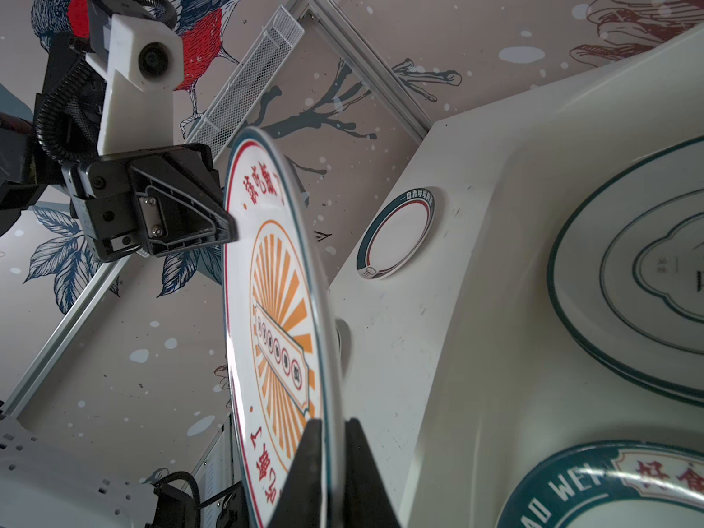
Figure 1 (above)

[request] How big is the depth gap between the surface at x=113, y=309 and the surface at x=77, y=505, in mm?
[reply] 271 mm.
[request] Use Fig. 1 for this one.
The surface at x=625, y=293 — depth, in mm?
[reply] 231 mm.
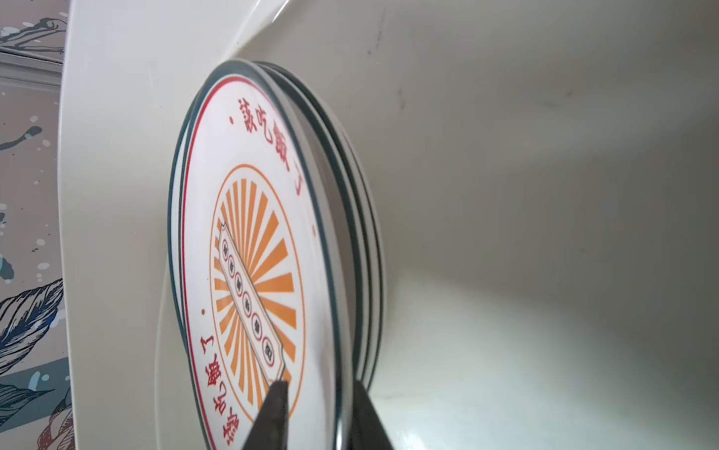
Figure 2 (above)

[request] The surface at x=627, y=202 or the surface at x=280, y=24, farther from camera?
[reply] The surface at x=280, y=24.
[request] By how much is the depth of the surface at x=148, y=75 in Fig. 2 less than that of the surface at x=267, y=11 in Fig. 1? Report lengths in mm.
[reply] 394 mm.
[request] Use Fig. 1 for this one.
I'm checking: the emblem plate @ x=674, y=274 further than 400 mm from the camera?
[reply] No.
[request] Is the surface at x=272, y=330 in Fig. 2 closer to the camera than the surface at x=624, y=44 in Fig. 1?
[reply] Yes.
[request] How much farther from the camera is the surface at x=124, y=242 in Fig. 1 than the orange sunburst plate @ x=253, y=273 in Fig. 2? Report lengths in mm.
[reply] 57 mm.
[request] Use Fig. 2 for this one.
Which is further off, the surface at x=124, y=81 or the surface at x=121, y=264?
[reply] The surface at x=121, y=264.
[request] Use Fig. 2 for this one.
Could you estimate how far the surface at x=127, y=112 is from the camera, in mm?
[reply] 194 mm.
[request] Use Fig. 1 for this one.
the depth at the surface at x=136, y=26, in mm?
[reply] 159 mm.
